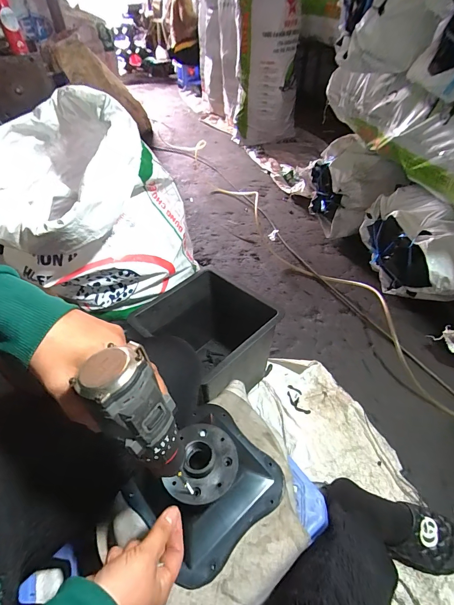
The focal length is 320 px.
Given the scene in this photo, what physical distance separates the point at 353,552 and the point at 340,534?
0.091ft

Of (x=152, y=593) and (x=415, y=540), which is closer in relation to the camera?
(x=152, y=593)

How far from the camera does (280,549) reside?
0.400 m

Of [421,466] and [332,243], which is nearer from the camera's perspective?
[421,466]

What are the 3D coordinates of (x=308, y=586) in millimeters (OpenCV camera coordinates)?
(87, 306, 346)

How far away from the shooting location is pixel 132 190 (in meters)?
0.641

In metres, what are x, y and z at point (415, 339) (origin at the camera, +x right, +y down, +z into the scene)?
(0.561, 0.111, 0.958)

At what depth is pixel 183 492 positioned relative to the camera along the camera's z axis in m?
0.383

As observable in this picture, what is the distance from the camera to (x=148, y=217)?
2.384 feet

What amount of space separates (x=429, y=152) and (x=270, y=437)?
0.845 m

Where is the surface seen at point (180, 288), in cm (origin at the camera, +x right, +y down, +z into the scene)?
(-11.4, -3.3, 78.0)

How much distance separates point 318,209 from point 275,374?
32.50 inches

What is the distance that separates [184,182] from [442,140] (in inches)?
52.28

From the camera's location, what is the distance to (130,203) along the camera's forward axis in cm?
68.0

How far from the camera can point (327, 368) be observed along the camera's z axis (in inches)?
35.22

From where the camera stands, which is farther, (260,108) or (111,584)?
(260,108)

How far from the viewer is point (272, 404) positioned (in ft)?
2.646

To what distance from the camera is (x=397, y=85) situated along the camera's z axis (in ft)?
3.103

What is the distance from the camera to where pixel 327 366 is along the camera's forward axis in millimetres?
906

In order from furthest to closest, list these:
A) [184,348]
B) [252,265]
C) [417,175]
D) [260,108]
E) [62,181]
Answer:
[260,108] > [252,265] > [417,175] > [62,181] > [184,348]

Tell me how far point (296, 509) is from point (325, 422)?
1.150 ft

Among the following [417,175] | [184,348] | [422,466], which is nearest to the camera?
[184,348]

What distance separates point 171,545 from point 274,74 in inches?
95.90
